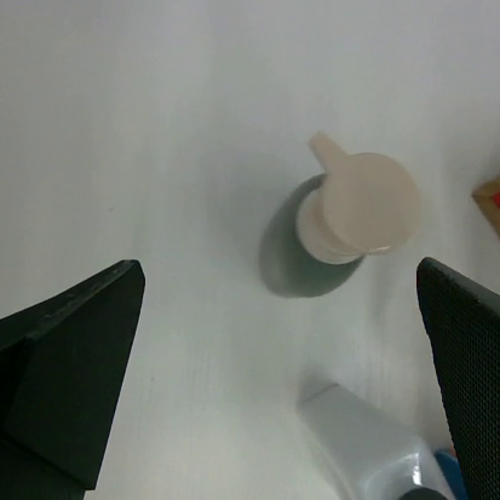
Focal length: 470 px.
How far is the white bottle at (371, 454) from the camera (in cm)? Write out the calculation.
True size ≈ 4.8 cm
Edges: (336, 476), (410, 431)
Apparent size = √((410 − 336)² + (476 − 431)²) = 87 px
Depth = focal length × true size ÷ apparent size = 470 × 4.8 ÷ 87 = 25.9 cm
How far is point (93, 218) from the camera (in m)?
0.402
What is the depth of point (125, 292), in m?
0.134
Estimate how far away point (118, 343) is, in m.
0.128
